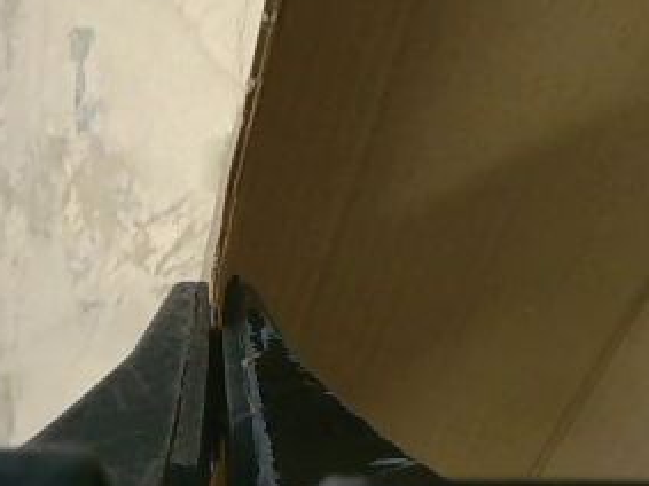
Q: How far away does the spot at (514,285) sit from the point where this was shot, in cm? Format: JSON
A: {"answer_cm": 18.3}
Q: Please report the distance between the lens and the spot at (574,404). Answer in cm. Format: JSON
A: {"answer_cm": 20.0}
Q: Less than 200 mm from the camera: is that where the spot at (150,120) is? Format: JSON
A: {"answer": false}
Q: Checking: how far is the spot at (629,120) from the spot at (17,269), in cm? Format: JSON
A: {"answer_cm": 43.6}
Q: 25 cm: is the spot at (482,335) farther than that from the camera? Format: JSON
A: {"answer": false}
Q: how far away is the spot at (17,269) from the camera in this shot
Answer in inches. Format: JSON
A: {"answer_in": 20.9}
